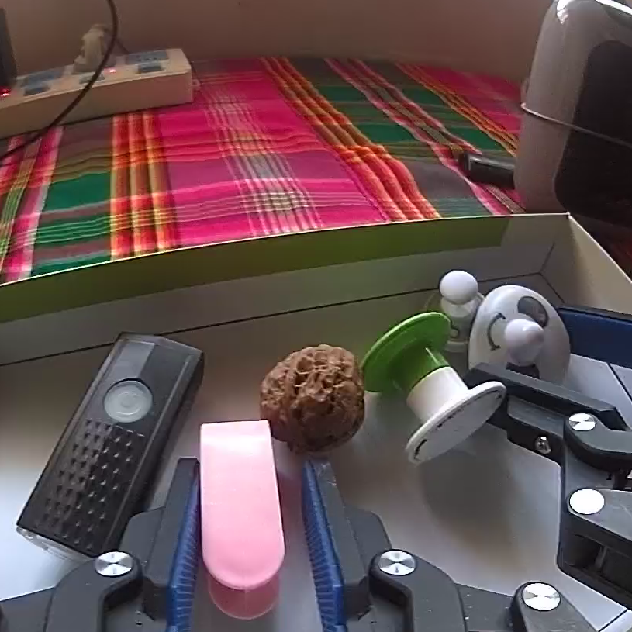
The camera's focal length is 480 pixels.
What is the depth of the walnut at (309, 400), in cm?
12.8
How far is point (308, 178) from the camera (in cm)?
23.4
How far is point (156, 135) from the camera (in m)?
0.266
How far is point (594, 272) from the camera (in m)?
0.157
